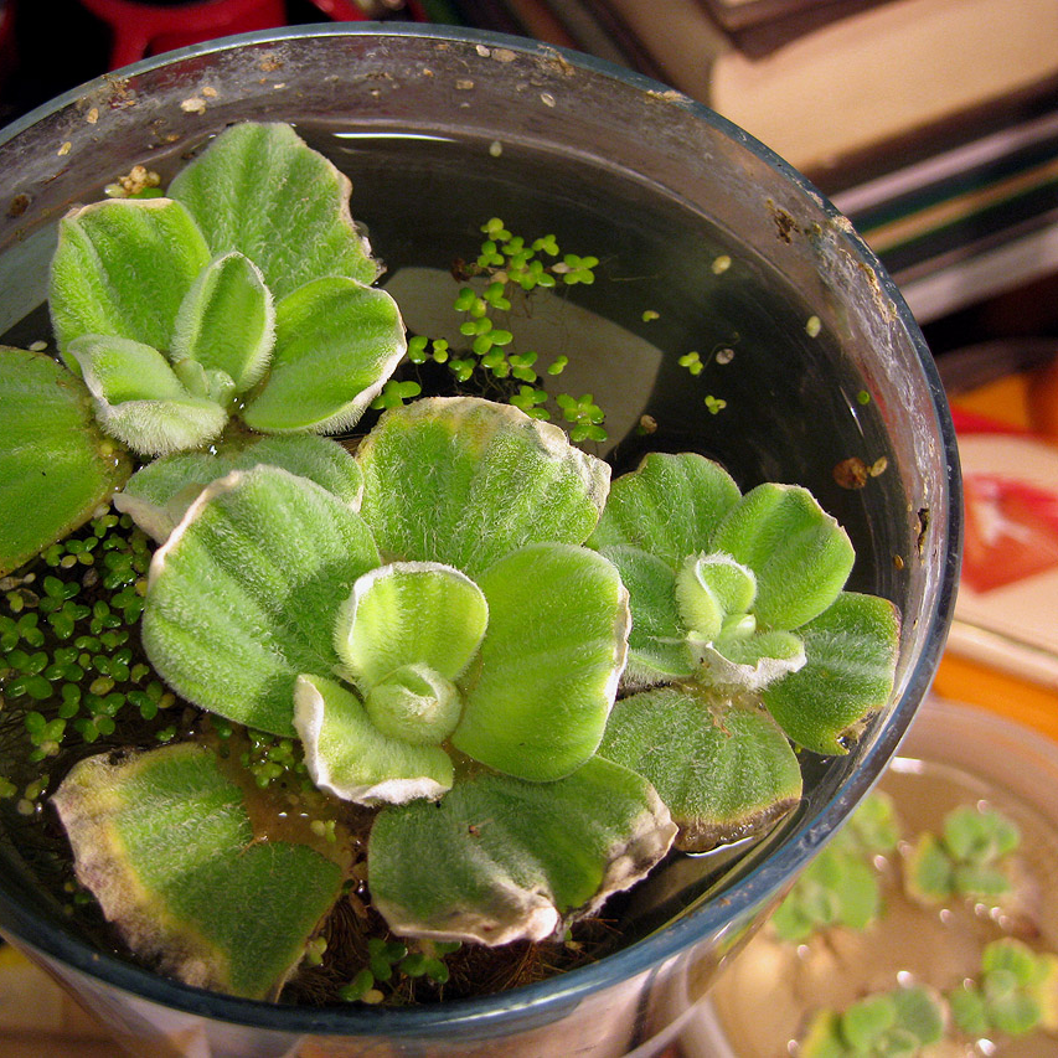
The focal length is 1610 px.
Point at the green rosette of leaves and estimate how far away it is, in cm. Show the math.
Pixel: (428, 661)
Opposite edges: (268, 464), (595, 907)
Apparent size = sqrt((595 - 268)^2 + (907 - 464)^2) = 551 px
Actual size ≈ 6.3 cm
Distance = focal length * actual size / apparent size = 1610 * 6.3 / 551 = 18.4 cm
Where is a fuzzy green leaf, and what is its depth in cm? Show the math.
Pixel: (514, 853)
Opposite edges: (372, 886), (666, 817)
Apparent size = sqrt((666 - 372)^2 + (886 - 817)^2) = 302 px
Actual size ≈ 3.4 cm
Distance = focal length * actual size / apparent size = 1610 * 3.4 / 302 = 18.1 cm
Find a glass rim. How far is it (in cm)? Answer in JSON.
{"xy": [429, 1013], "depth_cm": 16.1}
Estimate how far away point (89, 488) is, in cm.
21.2
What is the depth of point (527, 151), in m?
0.25
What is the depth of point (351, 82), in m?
0.24
